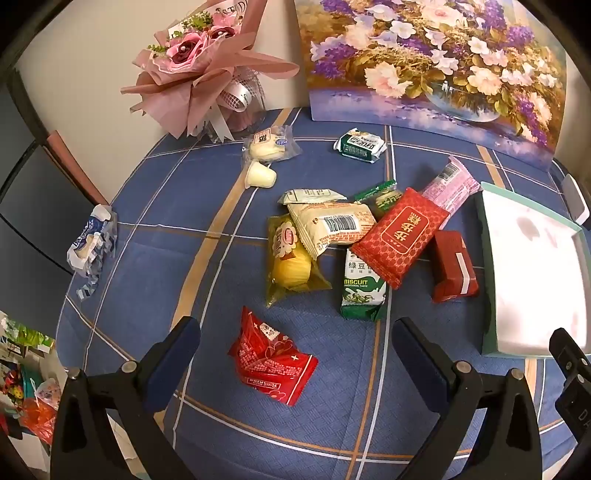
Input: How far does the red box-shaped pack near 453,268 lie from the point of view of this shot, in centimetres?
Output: 19.0 cm
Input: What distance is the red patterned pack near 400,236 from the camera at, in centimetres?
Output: 21.0 cm
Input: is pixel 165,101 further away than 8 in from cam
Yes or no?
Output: Yes
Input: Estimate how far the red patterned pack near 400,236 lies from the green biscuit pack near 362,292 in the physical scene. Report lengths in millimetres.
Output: 70 mm
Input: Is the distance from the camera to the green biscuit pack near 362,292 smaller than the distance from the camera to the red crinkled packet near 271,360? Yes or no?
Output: No
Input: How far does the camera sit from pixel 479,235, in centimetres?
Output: 22.4 cm
